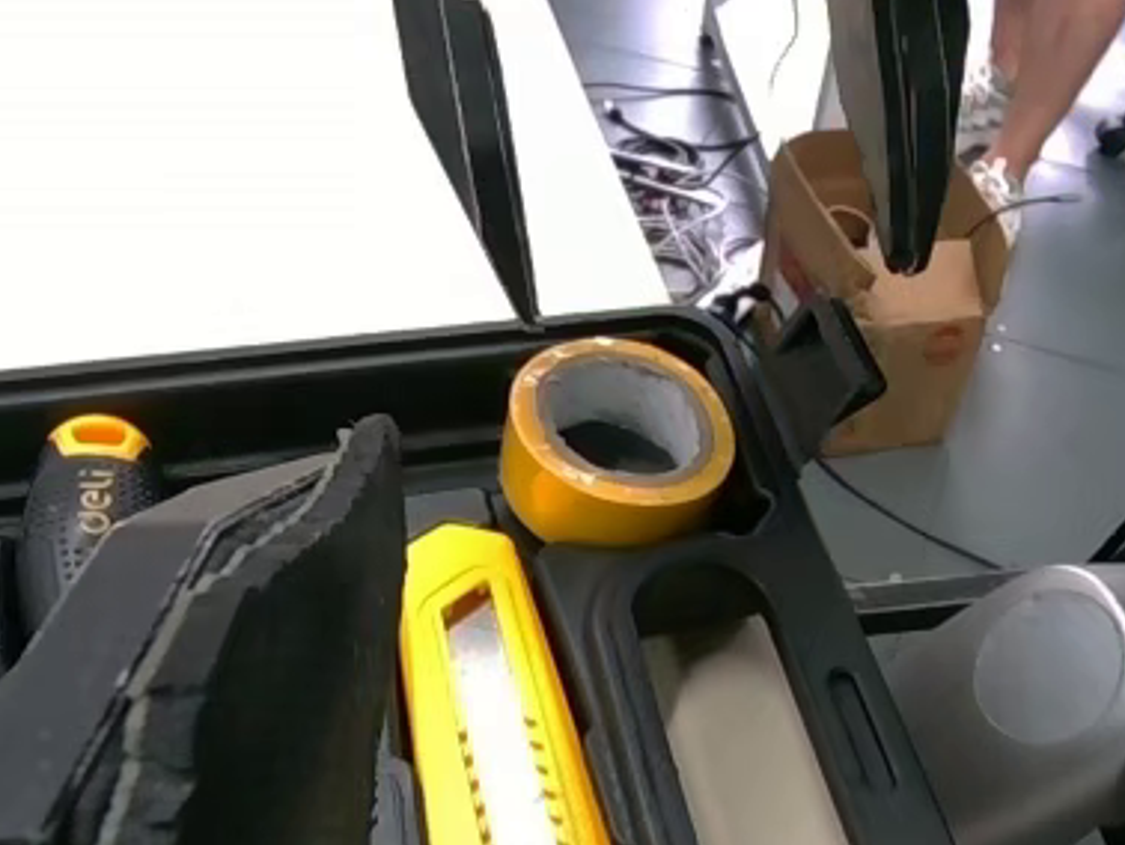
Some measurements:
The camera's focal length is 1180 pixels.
depth of the tape roll
A rough figure will do.
10 inches
will need to grip the tape roll, how wide is it
A rough figure will do.
2 inches
